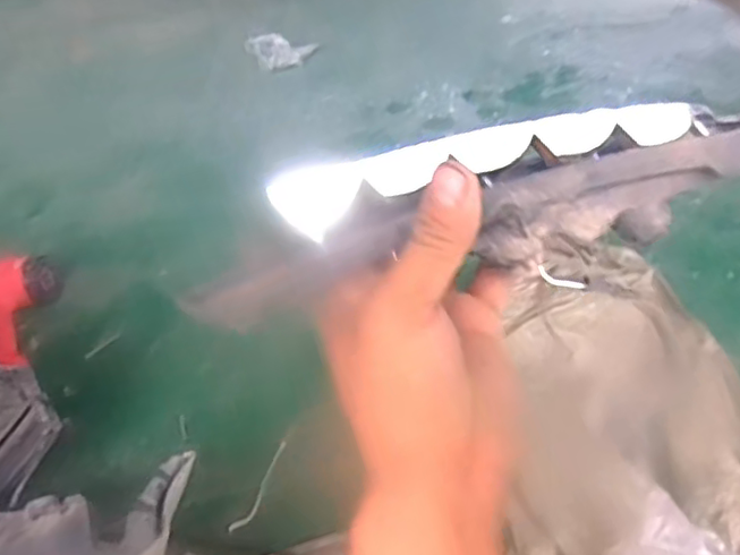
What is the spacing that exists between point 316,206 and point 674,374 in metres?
0.63

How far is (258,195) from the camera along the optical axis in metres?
1.16

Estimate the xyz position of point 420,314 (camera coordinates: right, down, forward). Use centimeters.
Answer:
(1.8, 1.3, 24.9)

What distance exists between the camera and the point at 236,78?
1.47 metres

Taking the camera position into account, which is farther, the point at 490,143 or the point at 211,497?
the point at 211,497

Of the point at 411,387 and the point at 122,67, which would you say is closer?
the point at 411,387

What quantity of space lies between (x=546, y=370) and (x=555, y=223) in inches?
21.06

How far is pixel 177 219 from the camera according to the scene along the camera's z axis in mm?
1128

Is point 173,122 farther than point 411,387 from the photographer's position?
Yes

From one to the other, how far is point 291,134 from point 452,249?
42.10 inches

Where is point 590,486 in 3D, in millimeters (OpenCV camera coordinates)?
(223, 211, 703)

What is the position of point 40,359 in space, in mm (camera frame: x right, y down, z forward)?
(-435, 109, 961)

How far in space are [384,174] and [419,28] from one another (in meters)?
1.34

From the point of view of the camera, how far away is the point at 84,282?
1.03m

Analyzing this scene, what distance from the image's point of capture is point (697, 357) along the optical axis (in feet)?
2.64

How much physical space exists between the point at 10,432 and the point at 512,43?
45.80 inches

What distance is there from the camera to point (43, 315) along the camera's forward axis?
100.2 cm

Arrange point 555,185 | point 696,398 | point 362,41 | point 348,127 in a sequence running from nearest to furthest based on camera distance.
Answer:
point 555,185 → point 696,398 → point 348,127 → point 362,41

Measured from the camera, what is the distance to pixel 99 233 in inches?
43.42

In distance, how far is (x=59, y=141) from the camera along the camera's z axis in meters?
1.38

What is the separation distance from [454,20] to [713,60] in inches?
21.30

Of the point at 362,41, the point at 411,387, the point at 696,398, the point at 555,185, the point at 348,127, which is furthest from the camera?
the point at 362,41

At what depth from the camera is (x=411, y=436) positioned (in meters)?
0.25
